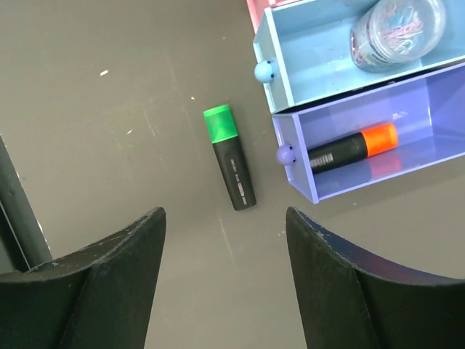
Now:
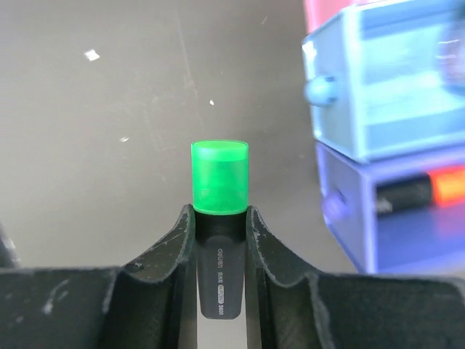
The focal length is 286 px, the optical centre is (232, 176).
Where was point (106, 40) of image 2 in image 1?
[113, 61]
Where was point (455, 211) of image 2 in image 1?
[383, 156]
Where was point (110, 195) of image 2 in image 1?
[120, 176]
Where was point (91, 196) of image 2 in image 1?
[106, 179]
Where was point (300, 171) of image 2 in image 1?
[264, 142]
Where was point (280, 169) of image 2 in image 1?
[249, 142]
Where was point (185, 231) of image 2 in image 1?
on the gripper
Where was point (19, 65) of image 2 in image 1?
[52, 85]
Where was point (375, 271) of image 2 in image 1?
[320, 190]
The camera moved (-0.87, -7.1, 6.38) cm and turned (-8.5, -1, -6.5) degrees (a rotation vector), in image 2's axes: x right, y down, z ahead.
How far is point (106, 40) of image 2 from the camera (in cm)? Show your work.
Same point in image 1: (113, 61)
Lens distortion: small
Without the rotation = (113, 61) rotated by (8.5, 1, 6.5) degrees = (127, -5)
Parallax in y = -5 - 40 = -45 px
Pixels from centre = -5 - 176 = -181 px
Depth = (focal length * move down - pixels from centre * move ahead) / parallax = (286 * (-7.1) - (-181) * 6.38) / (-45) = (-2030.6 - (-1154.78)) / (-45) = -875.82 / (-45) = 19.5 cm
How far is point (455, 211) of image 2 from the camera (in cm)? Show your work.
Same point in image 1: (383, 156)
Lens distortion: small
Without the rotation = (383, 156) rotated by (8.5, 1, 6.5) degrees = (396, 130)
Parallax in y = 130 - 211 = -81 px
Pixels from centre = 130 - 176 = -46 px
Depth = (focal length * move down - pixels from centre * move ahead) / parallax = (286 * (-7.1) - (-46) * 6.38) / (-81) = (-2030.6 - (-293.48)) / (-81) = -1737.12 / (-81) = 21.4 cm
